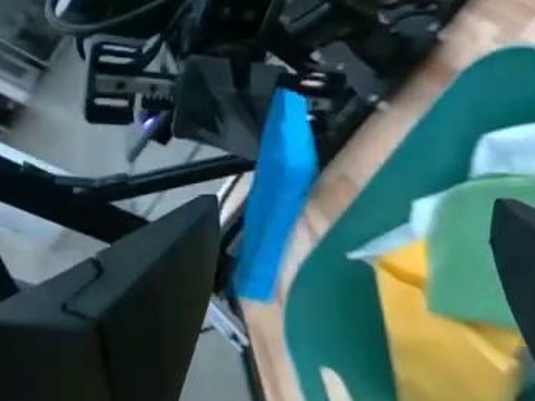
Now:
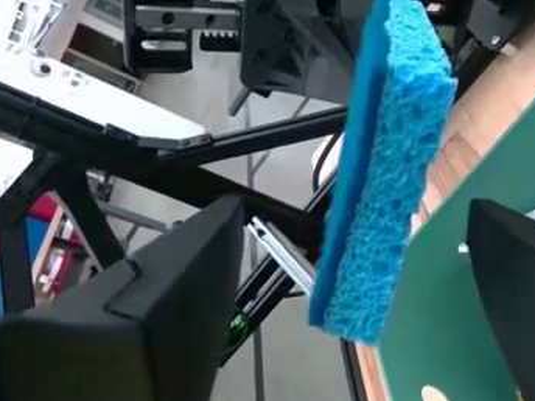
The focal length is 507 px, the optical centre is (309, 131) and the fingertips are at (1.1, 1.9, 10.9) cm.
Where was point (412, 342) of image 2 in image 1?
[312, 332]
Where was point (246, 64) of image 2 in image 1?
[178, 121]
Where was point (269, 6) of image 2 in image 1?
[199, 84]
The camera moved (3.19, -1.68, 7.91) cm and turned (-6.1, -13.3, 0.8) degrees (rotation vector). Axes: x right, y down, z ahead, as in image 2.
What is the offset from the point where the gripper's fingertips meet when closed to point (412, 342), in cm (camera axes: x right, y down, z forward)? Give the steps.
Same point in image 1: (312, 332)
Lens distortion: small
With the camera's turn undone = (312, 332) rotated by (6.1, 13.3, -0.8) degrees = (432, 276)
Shift in y = 276 - 342 = -66 px
Pixels from centre = 276 - 131 = 145 px
Depth = (focal length × move down - pixels from centre × move ahead) / shift = (507 × (-1.68) - 145 × 7.91) / (-66) = (-851.76 - 1146.95) / (-66) = -1998.71 / (-66) = 30.3 cm
Right of the camera = (x - centre x) × depth / focal length = (412 - 309) × 30.3 / 507 = 6.2 cm
Down from the camera = (y - centre y) × depth / focal length = (342 - 131) × 30.3 / 507 = 12.6 cm
Offset = (right, down, depth) - fingertips = (6.2, 12.6, 30.3) - (1.1, 1.9, 10.9) = (5.1, 10.7, 19.4) cm
Between the fingers? no
